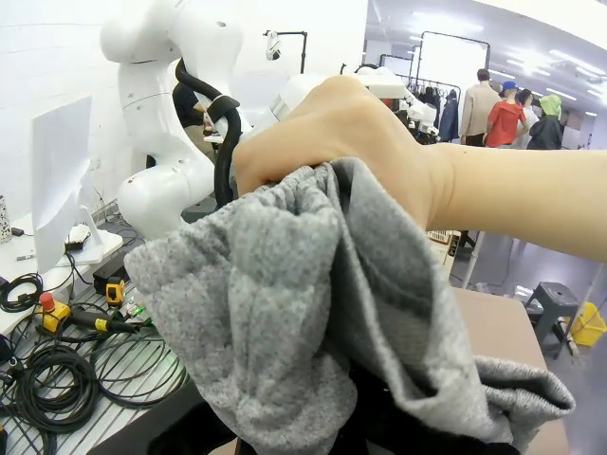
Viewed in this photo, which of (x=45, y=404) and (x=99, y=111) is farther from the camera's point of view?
(x=99, y=111)

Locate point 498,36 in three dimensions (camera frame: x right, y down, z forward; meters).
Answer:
(2.853, -2.943, 3.851)

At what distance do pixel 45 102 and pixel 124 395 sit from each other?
2.199 meters

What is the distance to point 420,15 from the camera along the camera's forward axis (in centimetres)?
401.0

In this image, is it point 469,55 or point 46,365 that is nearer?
point 46,365

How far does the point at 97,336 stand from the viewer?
0.674 metres

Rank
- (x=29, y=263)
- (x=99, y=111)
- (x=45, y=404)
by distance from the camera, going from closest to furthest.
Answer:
(x=45, y=404), (x=29, y=263), (x=99, y=111)

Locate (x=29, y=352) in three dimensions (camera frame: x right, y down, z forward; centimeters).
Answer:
(-64.4, 27.1, 59.1)

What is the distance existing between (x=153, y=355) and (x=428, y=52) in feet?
14.545

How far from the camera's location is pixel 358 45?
349.9cm

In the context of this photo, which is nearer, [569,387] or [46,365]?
[46,365]

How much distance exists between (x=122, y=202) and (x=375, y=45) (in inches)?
258.16

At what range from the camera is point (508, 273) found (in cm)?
260.3

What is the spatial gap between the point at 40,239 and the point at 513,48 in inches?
238.70

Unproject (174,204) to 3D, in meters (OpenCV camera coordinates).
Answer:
(-0.255, -0.065, 0.642)

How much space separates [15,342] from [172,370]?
1.382ft

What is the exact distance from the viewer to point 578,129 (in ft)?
17.800

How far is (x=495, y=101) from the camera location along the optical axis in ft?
10.786

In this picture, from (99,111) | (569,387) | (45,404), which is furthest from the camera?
(99,111)

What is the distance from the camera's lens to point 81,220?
0.889 m

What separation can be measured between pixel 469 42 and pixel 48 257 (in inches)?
183.76

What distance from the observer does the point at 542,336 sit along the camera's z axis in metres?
1.642

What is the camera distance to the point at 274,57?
90.07 inches
